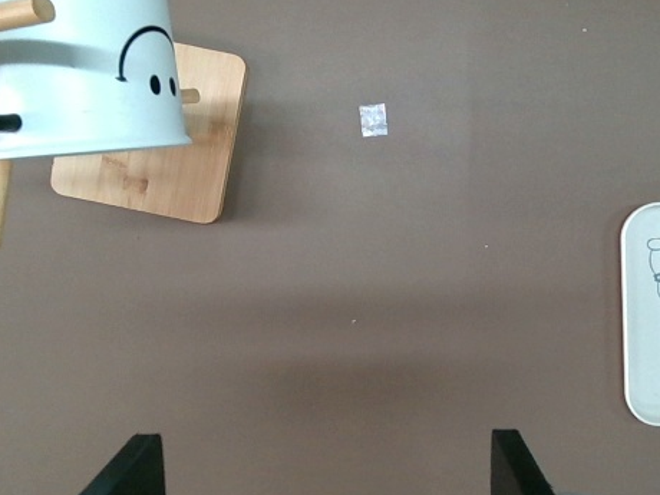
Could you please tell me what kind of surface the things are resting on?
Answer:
A plain brownish-grey surface
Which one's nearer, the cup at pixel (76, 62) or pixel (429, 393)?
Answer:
The cup at pixel (76, 62)
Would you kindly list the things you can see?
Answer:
Cup, wooden stand, silvery square, pale tray, black gripper fingers
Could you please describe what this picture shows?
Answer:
Seen from above, a pale cup with a simple face hangs upside down on a wooden stand, with a small silvery square nearby, part of a pale tray at the right edge and two black gripper fingers at the bottom.
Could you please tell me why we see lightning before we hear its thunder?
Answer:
Light travels much faster through air than sound does.
